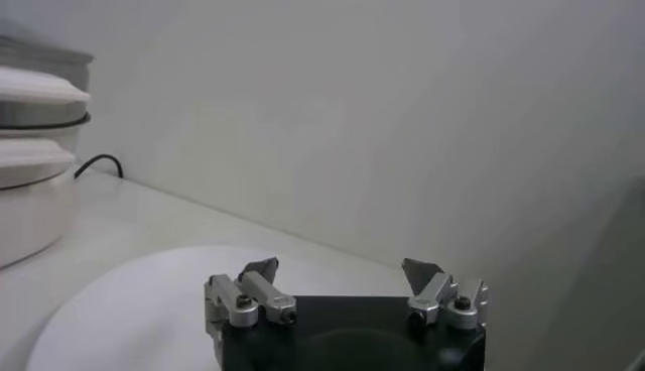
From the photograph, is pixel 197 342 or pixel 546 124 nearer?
pixel 197 342

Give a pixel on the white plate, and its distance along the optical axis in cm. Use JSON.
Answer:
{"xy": [151, 301], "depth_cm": 33.3}

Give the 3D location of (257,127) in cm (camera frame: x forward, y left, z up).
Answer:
(55.7, 11.6, 10.0)

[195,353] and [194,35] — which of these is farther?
[194,35]

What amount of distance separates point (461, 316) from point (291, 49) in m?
0.480

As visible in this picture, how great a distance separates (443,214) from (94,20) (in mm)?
695

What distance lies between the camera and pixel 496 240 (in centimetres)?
51.8

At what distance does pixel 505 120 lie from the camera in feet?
1.575

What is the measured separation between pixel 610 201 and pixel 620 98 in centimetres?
14.5

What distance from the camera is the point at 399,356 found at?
12.6 centimetres

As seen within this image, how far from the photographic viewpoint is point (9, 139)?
27.5 centimetres

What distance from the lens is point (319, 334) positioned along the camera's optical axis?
0.140 m

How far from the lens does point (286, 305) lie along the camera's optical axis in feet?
0.479

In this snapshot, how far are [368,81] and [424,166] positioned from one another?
6.25 inches

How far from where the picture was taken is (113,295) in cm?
31.7

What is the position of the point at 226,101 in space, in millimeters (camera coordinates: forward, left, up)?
(560, 170, 145)

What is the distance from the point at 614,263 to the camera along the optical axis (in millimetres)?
492
